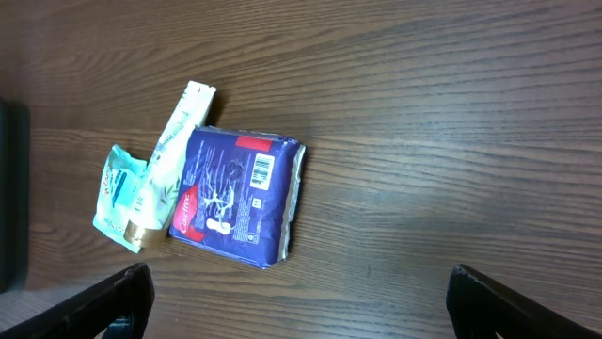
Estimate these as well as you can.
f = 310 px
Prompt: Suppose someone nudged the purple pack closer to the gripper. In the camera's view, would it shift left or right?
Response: right

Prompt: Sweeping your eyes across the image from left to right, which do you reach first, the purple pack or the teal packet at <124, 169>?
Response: the teal packet

